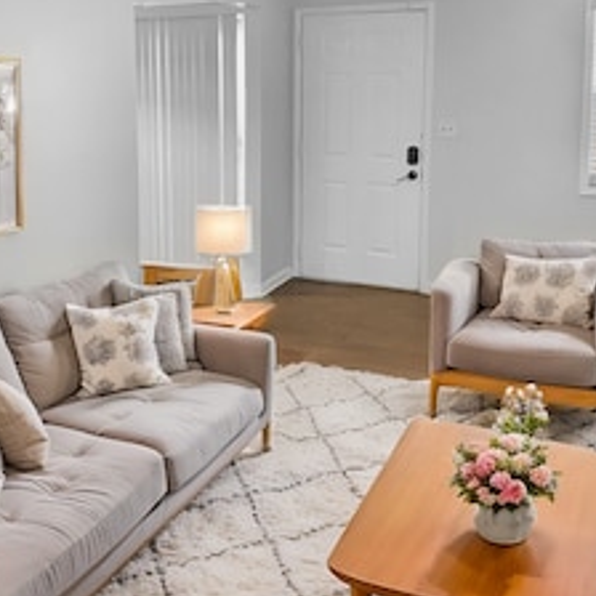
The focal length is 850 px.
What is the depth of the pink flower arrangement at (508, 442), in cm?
235.4
